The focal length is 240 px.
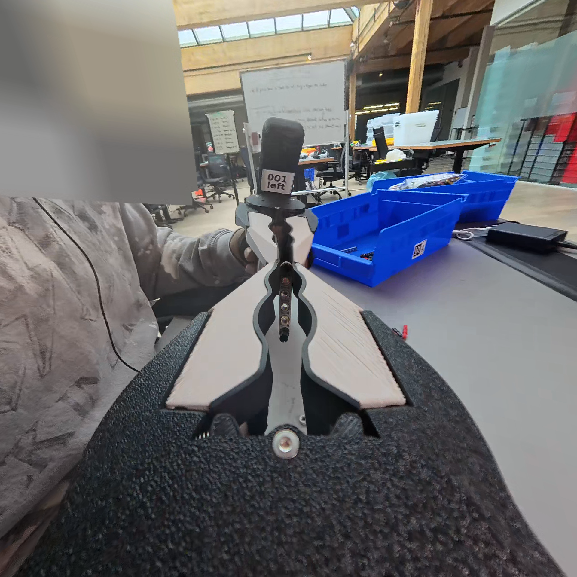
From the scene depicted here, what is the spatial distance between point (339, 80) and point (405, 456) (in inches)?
106.55

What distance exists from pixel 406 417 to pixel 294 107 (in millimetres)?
2613

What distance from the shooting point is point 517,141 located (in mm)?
4237

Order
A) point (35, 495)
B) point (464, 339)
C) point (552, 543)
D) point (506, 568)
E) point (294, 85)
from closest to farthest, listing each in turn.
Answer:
point (506, 568), point (552, 543), point (35, 495), point (464, 339), point (294, 85)

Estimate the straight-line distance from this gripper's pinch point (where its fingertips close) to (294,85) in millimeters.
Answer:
2537

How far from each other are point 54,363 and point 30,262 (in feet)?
0.266

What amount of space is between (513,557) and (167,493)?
0.195 feet

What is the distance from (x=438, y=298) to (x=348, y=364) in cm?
35.9

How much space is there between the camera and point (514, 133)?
4227mm

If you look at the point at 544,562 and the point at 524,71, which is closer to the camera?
the point at 544,562

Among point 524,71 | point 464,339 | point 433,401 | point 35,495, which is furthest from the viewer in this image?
point 524,71

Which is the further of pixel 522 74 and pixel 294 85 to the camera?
pixel 522 74

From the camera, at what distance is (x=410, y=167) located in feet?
7.546

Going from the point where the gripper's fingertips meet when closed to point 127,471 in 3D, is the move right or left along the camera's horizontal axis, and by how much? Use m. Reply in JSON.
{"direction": "left", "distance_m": 0.034}

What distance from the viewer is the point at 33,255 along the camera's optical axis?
193 mm

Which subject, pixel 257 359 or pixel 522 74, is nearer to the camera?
pixel 257 359

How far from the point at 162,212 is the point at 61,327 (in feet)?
15.361

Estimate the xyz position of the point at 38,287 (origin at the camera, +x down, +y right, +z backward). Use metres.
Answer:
(-0.001, -0.194, -0.187)

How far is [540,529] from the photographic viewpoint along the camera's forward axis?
0.148m

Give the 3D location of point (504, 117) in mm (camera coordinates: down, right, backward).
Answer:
(-3011, 3793, -4259)

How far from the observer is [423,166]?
3554mm

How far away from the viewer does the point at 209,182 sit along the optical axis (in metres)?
4.598

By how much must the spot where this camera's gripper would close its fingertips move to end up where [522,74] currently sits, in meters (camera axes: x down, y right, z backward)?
(-3.399, 3.720, -3.701)

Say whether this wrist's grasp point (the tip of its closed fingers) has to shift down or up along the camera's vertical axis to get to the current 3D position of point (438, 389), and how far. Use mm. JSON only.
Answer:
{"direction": "down", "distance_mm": 42}

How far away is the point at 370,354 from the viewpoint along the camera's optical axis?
7.7 centimetres

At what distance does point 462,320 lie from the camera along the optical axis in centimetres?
31.7

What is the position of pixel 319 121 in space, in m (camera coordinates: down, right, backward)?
(-1.506, 0.281, -2.187)
